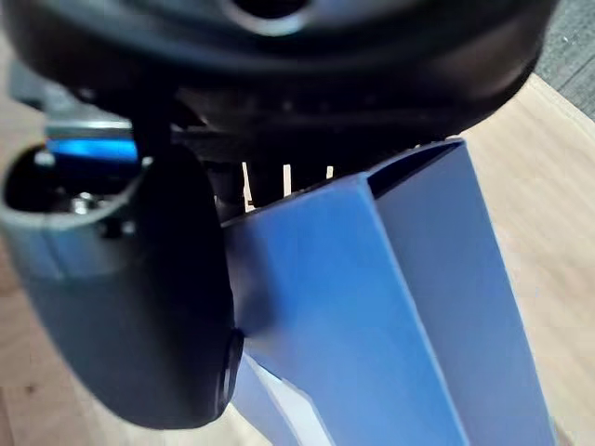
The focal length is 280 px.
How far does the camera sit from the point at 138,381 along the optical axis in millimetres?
66

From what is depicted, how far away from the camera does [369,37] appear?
0.136 ft

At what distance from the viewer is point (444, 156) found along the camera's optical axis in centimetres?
6.4

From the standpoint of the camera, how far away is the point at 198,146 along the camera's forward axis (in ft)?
0.218

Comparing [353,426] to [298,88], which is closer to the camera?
[298,88]

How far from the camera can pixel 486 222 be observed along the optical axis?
7.4cm

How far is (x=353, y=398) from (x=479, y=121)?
0.081 metres

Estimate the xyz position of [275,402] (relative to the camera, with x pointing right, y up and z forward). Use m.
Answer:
(-0.012, -0.078, 0.121)

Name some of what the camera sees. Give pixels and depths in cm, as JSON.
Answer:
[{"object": "blue folder", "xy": [373, 307], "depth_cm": 5.9}]

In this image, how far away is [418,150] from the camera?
60 mm

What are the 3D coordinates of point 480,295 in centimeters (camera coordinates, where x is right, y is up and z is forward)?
(4.5, -1.8, 7.2)

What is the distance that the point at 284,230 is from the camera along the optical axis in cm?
6.7

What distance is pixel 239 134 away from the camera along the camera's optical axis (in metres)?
0.061

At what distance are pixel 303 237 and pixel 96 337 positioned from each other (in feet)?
0.159

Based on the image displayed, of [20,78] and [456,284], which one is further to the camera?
[456,284]

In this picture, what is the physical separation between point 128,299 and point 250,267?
34mm

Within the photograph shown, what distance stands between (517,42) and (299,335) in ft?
0.265
